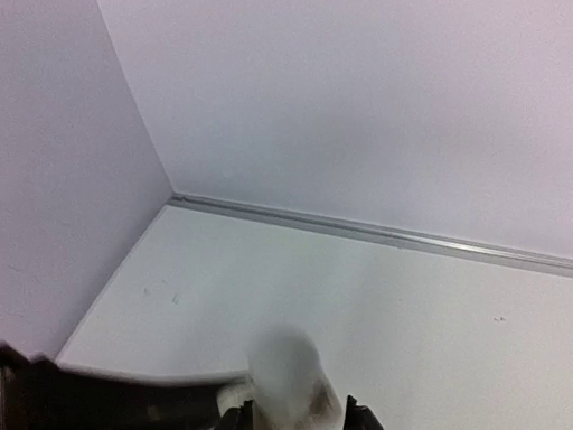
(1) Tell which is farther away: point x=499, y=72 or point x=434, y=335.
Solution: point x=434, y=335
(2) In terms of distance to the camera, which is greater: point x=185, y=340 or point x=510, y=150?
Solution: point x=185, y=340
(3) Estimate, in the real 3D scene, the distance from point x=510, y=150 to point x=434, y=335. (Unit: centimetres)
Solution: about 27.3 centimeters
